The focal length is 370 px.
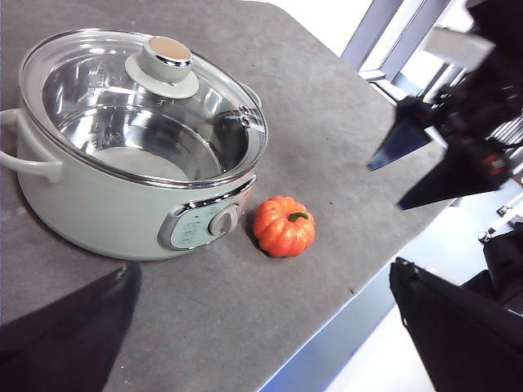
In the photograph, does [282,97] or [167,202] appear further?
[282,97]

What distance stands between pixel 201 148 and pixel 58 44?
0.638 feet

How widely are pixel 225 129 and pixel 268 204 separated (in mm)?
112

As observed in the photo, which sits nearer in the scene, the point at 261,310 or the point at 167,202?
the point at 167,202

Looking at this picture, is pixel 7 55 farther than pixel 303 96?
No

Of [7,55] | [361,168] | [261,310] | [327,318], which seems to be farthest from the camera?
[361,168]

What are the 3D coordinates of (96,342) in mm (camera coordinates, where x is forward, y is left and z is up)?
(101, 46, -40)

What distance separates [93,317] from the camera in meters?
0.100

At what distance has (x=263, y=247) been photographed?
474 millimetres

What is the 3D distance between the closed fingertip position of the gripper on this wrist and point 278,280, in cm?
34.1

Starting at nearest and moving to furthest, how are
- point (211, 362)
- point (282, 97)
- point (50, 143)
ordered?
point (50, 143) → point (211, 362) → point (282, 97)

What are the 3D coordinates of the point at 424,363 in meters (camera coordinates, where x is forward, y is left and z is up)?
(0.113, -0.048, -0.051)

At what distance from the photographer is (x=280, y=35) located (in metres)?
1.017

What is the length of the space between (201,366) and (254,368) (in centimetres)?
5.5

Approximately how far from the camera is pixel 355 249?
560 mm

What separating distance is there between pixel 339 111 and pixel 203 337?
2.050 feet

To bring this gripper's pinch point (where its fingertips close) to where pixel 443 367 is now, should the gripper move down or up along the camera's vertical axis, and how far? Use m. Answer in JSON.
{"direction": "down", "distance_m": 0.020}

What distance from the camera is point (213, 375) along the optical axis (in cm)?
35.9

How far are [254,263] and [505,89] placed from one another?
31.7 cm

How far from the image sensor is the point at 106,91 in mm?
434

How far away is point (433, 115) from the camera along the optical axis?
1.141 ft

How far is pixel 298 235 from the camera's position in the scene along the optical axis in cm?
46.8

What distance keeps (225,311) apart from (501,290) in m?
0.353

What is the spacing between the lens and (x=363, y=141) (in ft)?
2.616

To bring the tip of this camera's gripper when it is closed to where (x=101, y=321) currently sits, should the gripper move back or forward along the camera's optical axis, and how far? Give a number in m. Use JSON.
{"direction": "back", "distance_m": 0.029}

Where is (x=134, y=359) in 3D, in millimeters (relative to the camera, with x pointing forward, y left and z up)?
(341, 121, -149)

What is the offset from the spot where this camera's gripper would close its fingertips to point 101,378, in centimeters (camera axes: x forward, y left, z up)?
(-2.8, 4.6, -2.4)
